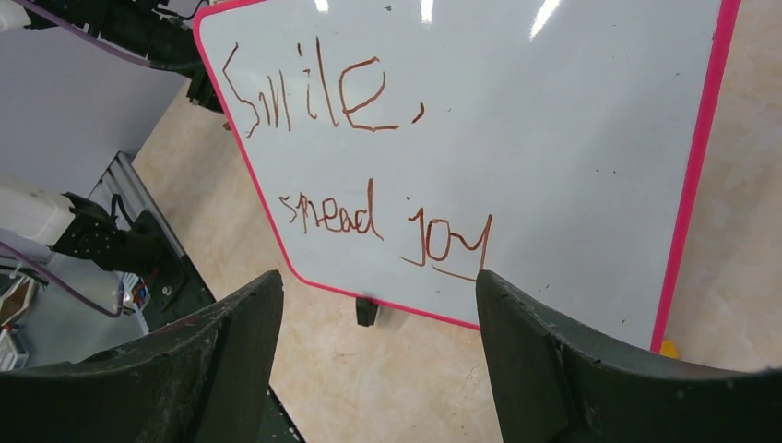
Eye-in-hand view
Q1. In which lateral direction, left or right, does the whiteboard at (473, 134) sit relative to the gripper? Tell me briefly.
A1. Right!

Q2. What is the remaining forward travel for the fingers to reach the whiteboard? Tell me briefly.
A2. 12.3 cm more.

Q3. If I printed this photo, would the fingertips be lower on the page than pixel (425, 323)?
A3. No.

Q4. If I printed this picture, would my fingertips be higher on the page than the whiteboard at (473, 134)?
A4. No.

